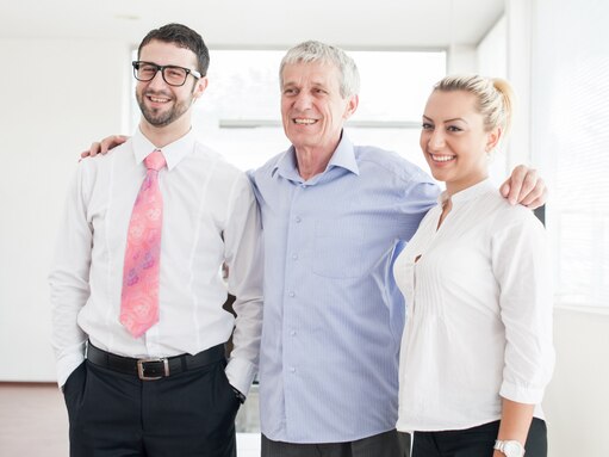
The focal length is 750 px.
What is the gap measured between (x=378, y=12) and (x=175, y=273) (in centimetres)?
462

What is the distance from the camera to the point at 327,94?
1.90m

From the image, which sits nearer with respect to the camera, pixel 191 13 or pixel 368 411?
pixel 368 411

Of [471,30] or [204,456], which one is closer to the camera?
[204,456]

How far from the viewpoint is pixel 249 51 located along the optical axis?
24.1 ft

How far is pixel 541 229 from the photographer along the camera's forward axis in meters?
1.48

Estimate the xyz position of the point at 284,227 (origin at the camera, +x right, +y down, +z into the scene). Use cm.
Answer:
(-5, 0, 191)

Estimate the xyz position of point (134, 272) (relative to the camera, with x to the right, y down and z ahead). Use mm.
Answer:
(-429, 111, 1898)

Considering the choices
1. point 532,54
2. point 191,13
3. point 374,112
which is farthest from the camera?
point 374,112

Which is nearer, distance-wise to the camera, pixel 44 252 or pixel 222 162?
pixel 222 162

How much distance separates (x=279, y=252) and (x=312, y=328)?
0.21m

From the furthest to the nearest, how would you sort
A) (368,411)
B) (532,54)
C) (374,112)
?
(374,112) → (532,54) → (368,411)

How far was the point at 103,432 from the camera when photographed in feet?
6.16

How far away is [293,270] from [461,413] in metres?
0.56

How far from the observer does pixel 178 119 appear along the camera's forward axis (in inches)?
78.4

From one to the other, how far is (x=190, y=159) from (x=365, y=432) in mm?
849

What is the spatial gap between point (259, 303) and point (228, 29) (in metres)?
5.03

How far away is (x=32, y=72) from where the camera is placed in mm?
7164

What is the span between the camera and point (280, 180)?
1987 millimetres

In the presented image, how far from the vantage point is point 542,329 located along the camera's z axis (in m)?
1.44

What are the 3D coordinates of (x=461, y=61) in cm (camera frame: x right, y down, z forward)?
(149, -158, 710)

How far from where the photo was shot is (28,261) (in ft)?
23.5

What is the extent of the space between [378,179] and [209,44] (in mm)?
5659
